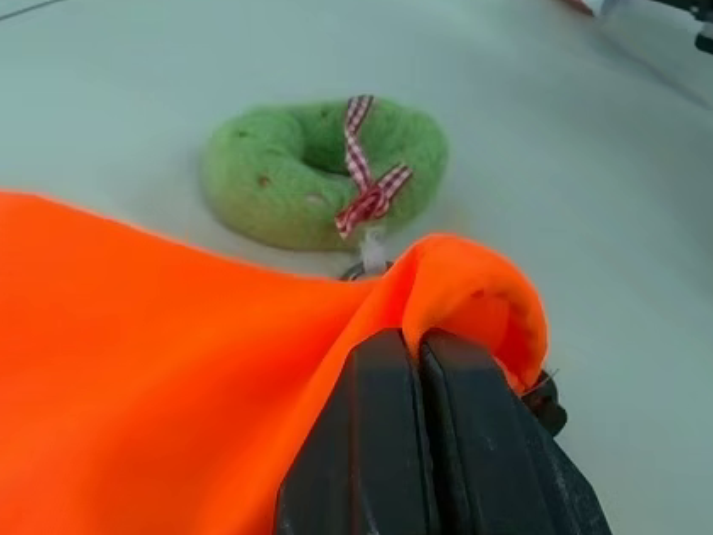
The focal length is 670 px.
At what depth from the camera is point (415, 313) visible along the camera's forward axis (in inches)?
3.66

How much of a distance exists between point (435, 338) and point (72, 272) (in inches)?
3.99

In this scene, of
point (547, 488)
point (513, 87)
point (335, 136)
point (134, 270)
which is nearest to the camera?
point (547, 488)

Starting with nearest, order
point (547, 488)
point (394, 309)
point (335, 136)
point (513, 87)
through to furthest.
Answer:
point (547, 488) → point (394, 309) → point (335, 136) → point (513, 87)

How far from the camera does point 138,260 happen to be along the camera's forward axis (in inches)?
6.31

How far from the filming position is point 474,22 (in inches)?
13.09

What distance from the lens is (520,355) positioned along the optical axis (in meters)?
0.115

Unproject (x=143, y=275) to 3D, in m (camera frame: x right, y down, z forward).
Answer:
(-0.050, 0.002, 0.157)

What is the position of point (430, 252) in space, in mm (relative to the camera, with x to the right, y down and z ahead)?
(11, -2, 105)

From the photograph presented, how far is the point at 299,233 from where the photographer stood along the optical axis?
18.9 centimetres

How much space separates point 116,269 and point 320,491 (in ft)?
0.358

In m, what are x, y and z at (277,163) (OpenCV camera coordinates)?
(-0.022, -0.029, 0.190)

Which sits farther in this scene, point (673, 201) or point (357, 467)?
point (673, 201)

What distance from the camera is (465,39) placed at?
1.042 feet

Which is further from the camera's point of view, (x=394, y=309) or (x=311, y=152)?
(x=311, y=152)

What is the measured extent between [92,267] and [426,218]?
0.367ft

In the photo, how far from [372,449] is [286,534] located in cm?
1.2

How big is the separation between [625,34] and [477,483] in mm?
357

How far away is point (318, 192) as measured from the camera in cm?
18.8

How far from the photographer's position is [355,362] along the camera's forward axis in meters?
0.080

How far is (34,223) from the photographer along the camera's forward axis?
15.9 cm

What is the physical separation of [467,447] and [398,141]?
0.512 feet

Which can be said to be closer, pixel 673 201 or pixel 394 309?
pixel 394 309
